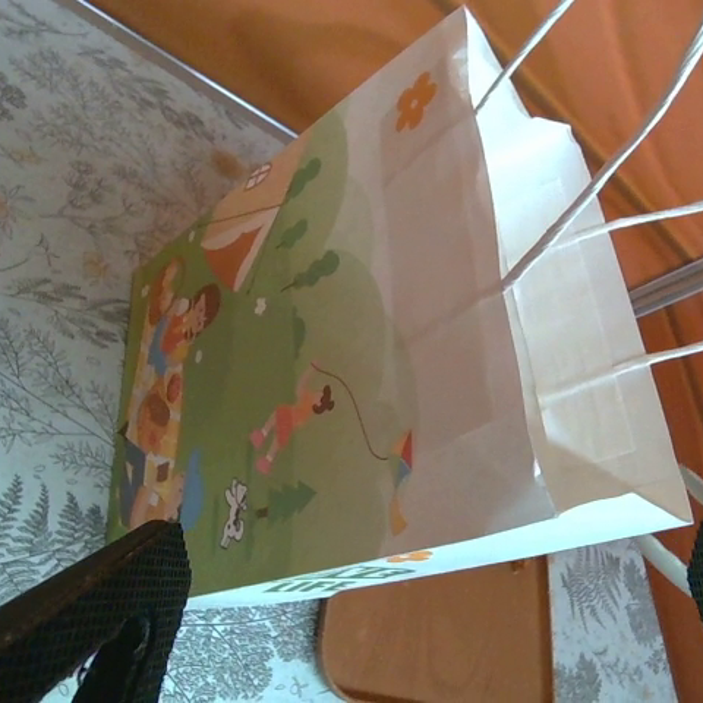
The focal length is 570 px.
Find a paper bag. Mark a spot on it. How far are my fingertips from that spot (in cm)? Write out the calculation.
Where the fingertips would meet: at (440, 546), depth: about 9.6 cm
Paper bag: at (349, 413), depth: about 20.7 cm
Forward = object depth - fingertip depth = 20.7 - 9.6 = 11.1 cm
Right of the fingertips: about -3.1 cm
Down from the fingertips: about -1.0 cm
Distance = sqrt(forward^2 + right^2 + down^2) = sqrt(11.1^2 + (-3.1)^2 + (-1.0)^2) = 11.6 cm
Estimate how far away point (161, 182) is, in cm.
41.6
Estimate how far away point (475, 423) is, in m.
0.169
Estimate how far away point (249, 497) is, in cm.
23.2
